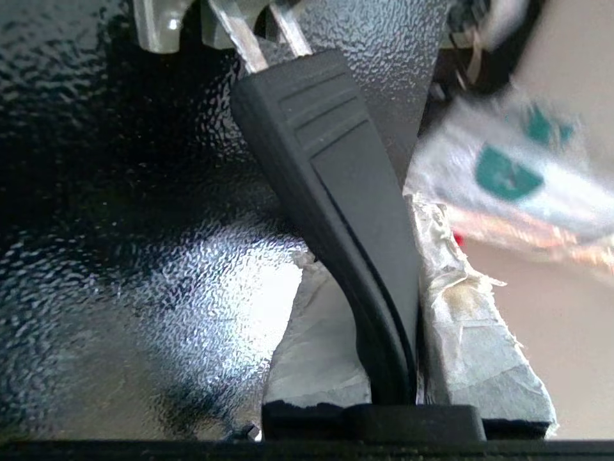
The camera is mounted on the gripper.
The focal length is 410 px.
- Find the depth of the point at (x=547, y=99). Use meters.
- Depth: 0.64 m.
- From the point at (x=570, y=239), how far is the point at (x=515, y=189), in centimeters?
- Looks like 10 cm.
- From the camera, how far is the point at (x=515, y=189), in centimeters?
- Estimated at 49 cm.
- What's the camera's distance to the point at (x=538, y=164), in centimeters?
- About 48 cm.
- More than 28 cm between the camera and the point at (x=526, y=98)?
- Yes
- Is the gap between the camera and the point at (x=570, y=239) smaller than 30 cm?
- No
